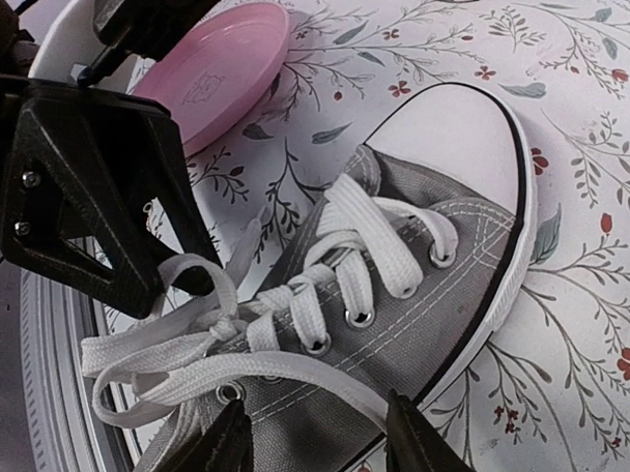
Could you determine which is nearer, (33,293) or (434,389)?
(434,389)

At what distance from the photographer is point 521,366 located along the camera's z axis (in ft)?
0.39

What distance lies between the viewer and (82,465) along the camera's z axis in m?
0.19

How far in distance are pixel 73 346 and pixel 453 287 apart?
29.9 centimetres

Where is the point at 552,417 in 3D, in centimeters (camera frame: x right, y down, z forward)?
(9.3, 7.1, 10.4)

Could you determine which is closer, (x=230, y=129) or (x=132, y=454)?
(x=132, y=454)

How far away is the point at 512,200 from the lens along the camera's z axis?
0.11 m

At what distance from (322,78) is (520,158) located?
16.3 cm

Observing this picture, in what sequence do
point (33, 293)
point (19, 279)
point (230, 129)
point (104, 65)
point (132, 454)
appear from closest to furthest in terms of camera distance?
point (104, 65) < point (132, 454) < point (230, 129) < point (33, 293) < point (19, 279)

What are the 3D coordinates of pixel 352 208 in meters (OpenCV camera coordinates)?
(0.012, -0.009, 0.110)

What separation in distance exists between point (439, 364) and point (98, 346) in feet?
0.36

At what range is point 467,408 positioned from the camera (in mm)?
121

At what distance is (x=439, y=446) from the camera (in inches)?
2.54

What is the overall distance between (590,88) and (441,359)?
172mm

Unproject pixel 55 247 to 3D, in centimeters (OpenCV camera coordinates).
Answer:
(-9.7, 0.5, 10.8)

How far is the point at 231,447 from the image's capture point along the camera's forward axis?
2.92 inches

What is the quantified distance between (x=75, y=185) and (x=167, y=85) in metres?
0.29

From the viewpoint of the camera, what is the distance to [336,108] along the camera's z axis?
21.7 cm

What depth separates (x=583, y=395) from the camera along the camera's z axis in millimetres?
101

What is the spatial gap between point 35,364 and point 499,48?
0.48 m

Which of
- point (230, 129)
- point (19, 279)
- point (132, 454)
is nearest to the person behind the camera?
point (132, 454)

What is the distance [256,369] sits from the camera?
9.3 cm

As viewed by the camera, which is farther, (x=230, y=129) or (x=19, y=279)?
(x=19, y=279)
